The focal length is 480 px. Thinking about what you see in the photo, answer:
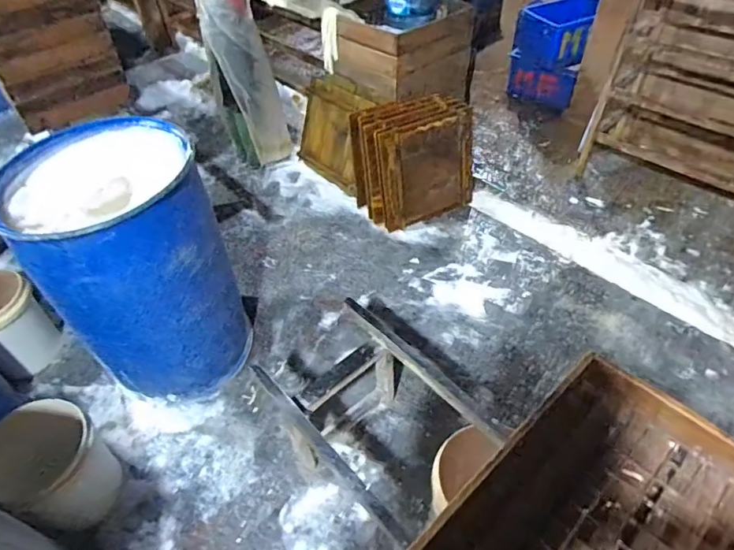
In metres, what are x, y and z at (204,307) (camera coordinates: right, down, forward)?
(-0.544, 0.109, 1.565)

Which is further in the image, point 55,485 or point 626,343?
point 626,343

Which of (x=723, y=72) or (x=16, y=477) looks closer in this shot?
(x=16, y=477)

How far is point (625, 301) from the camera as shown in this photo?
209.7cm

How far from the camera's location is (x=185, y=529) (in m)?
1.481

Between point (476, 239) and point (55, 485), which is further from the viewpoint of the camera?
point (476, 239)

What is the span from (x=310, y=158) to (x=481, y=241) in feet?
3.674

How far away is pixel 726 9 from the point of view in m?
2.149

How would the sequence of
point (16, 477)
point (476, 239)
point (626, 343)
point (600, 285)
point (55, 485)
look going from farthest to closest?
point (476, 239), point (600, 285), point (626, 343), point (16, 477), point (55, 485)

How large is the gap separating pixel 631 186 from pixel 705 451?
199.3 centimetres

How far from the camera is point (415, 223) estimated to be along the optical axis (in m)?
2.451

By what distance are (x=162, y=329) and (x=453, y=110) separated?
1624 mm

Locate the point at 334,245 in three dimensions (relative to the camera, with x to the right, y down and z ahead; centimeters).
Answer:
(-16.6, -14.8, 238.3)

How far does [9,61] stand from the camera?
6.859 feet

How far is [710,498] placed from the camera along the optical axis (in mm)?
856

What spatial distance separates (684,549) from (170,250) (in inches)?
51.82

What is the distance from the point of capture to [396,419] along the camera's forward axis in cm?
177.4

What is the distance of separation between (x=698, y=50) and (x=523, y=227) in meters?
1.090

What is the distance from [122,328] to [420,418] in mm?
1078

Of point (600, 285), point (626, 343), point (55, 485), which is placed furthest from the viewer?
point (600, 285)

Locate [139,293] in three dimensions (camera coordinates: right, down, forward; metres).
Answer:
(-0.667, 0.054, 1.360)

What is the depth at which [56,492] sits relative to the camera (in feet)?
3.905

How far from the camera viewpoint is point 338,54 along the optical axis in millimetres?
2451
